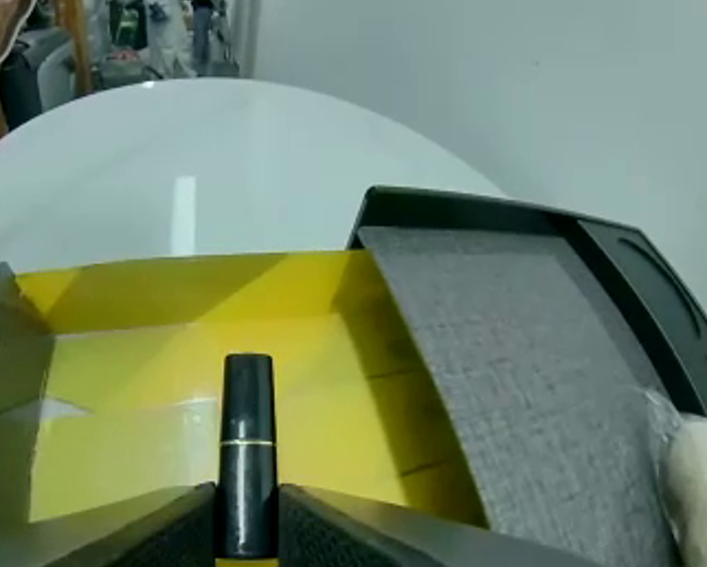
The point at <222, 108> — depth? Give it in millimeters. Number only.
=> 368
Which of the two, the point at <385, 139> or the tube at <244, 429>, is further from the camera?
=> point at <385, 139>
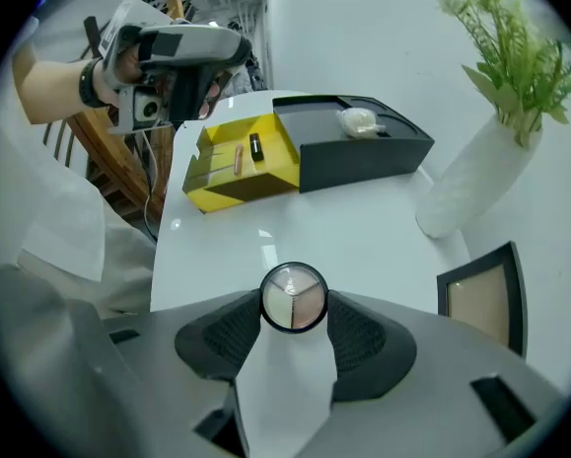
The open yellow box at <242, 158> — depth? Give it in millimeters. Number only.
=> 262
Which of the two, the small round compact at <293, 298> or the white table at <277, 231>, is further from the camera?
=> white table
